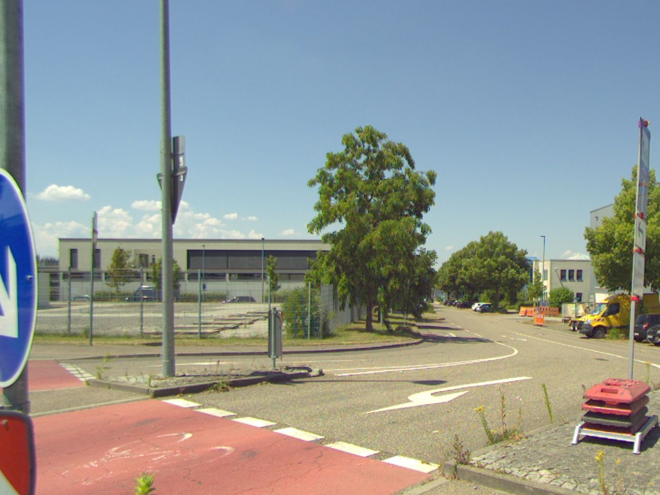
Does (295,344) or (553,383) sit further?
(295,344)

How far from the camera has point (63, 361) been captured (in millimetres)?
11986

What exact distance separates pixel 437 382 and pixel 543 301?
206 feet

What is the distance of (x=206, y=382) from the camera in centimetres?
785

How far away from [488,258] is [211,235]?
39068 mm

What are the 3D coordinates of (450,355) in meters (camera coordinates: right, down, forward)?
(2.90, 2.52, 13.24)

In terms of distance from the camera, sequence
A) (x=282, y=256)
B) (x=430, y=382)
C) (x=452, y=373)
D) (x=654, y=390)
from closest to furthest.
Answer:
(x=654, y=390) < (x=430, y=382) < (x=452, y=373) < (x=282, y=256)

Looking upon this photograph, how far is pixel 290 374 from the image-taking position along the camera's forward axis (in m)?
8.70

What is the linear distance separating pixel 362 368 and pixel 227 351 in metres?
5.97

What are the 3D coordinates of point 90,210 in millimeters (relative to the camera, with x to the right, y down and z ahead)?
(-6064, -866, 15774)

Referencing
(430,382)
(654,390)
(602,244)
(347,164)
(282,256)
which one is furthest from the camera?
(282,256)

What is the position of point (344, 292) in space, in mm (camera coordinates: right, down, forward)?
(651, 1879, 24613)

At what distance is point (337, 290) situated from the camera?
24671 mm

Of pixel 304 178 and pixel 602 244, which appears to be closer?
pixel 304 178

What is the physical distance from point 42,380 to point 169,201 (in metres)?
3.30

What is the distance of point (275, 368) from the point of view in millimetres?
8656

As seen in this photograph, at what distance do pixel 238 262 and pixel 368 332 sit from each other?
6228 cm

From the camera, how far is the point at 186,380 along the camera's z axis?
302 inches

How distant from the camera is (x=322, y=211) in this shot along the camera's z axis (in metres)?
23.8

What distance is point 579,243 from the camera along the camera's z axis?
3063 centimetres

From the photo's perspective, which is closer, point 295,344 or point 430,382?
point 430,382

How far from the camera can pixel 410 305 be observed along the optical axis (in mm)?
26244

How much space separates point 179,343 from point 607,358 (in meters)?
11.4
